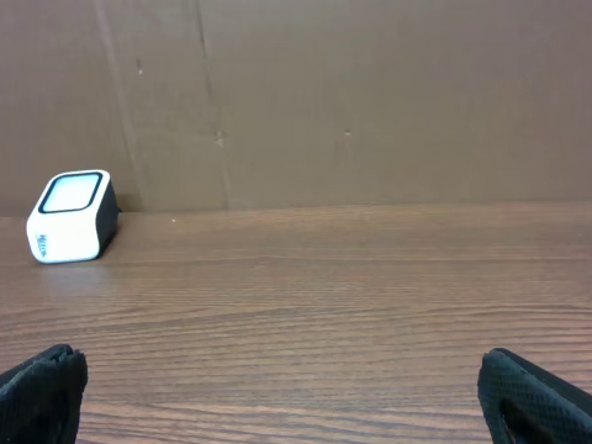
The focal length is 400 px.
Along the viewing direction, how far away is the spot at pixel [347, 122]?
57.5cm
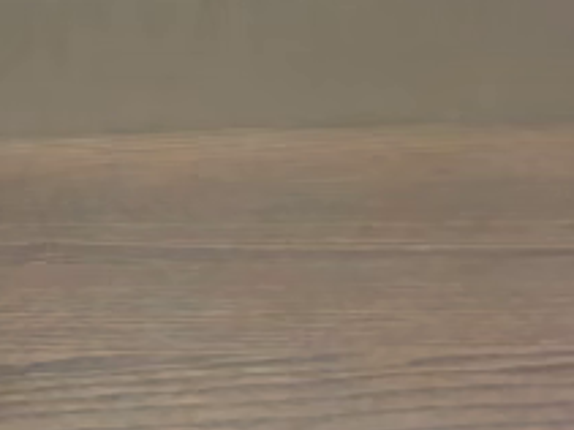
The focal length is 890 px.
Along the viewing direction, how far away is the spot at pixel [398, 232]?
50.6cm
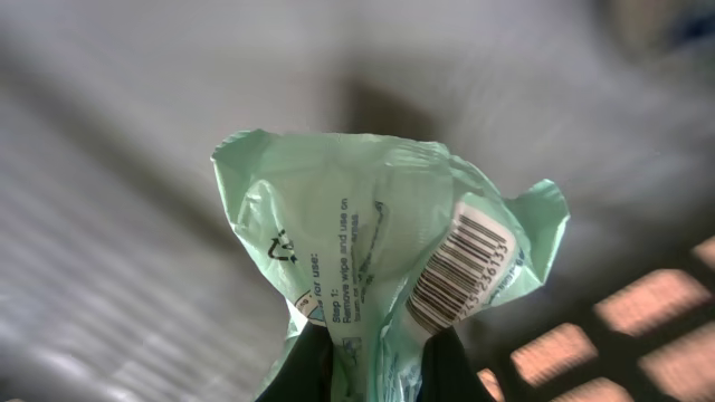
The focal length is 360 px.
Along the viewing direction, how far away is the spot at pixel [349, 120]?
12.3cm
